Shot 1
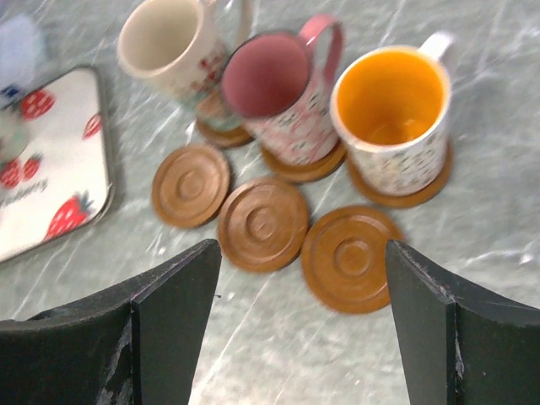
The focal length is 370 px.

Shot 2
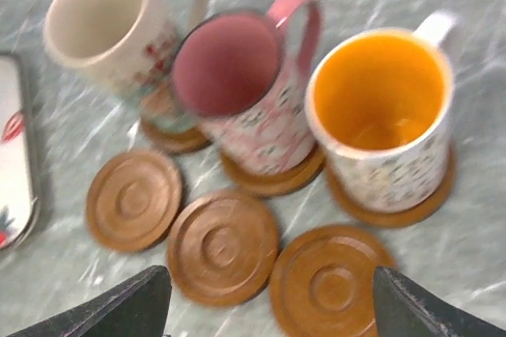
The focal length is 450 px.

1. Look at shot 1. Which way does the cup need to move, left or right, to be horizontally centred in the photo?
left
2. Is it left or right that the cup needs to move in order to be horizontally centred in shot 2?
left
